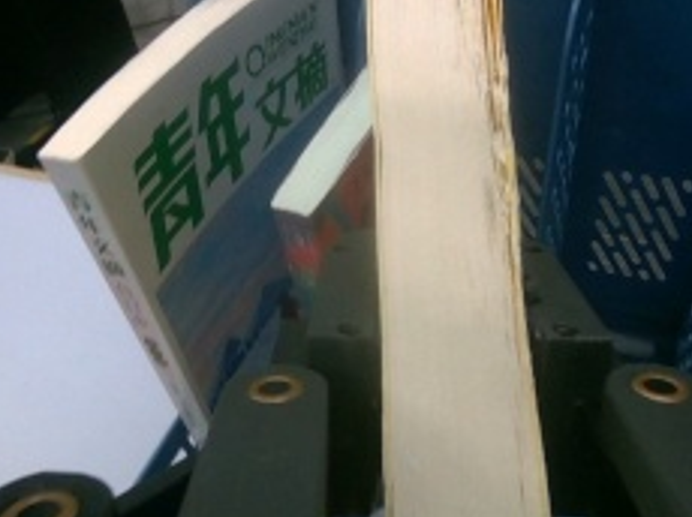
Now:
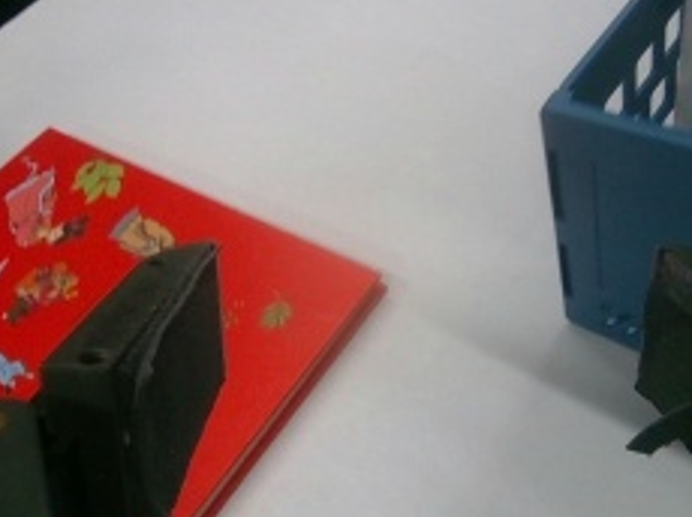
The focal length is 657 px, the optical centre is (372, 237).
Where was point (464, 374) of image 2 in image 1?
out of view
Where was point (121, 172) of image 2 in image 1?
out of view
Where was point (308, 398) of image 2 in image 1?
out of view
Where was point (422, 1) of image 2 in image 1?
[96, 327]
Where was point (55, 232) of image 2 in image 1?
out of view
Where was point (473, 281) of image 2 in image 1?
out of view
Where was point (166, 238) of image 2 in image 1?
out of view
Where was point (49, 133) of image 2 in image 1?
out of view
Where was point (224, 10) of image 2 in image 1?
out of view
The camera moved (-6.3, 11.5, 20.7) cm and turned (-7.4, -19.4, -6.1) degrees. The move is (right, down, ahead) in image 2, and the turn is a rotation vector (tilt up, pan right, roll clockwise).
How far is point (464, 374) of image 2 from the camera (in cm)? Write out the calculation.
Same point in image 1: out of view, so can't triangulate
Depth ≈ 20.9 cm
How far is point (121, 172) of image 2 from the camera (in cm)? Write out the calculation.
Same point in image 1: out of view, so can't triangulate
Depth ≈ 31.6 cm
